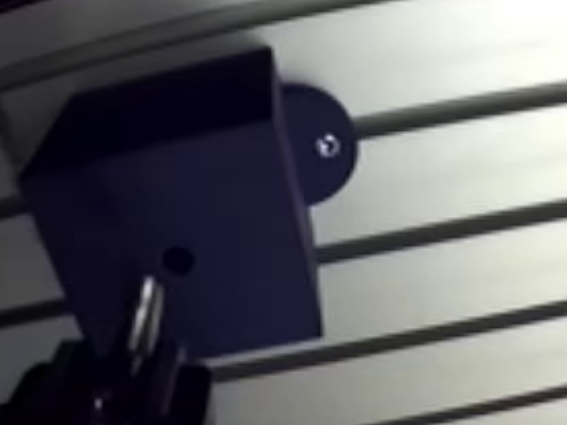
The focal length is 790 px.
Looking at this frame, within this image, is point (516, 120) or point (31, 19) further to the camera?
point (516, 120)

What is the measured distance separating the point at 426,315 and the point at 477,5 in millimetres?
132

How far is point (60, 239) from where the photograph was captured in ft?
0.733

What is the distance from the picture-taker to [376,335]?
0.337m

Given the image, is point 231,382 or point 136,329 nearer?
point 136,329

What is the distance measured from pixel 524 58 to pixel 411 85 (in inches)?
1.69

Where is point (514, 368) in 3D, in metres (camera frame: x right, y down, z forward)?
(0.105, 0.069, 0.342)

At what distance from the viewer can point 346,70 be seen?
275mm

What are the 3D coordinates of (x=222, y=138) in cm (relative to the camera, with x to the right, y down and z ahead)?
(-1.6, -2.0, 21.1)

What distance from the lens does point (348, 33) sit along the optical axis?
0.268 m

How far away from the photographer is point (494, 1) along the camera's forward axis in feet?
0.861

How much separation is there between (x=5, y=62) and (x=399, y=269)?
0.172m

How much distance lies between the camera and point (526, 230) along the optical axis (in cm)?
30.9

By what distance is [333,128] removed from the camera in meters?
0.275

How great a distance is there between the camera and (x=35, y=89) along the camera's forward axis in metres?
0.274

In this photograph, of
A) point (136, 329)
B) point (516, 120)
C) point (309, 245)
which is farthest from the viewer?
point (516, 120)

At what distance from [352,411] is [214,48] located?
17.7 cm

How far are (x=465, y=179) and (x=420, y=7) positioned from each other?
0.070m

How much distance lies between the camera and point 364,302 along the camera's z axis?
1.058ft

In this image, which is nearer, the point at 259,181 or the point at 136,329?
the point at 136,329

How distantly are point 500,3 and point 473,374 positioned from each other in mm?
167

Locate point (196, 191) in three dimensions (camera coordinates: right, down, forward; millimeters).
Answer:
(-24, -6, 219)

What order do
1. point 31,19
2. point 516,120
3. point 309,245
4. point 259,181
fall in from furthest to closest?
point 516,120, point 31,19, point 309,245, point 259,181
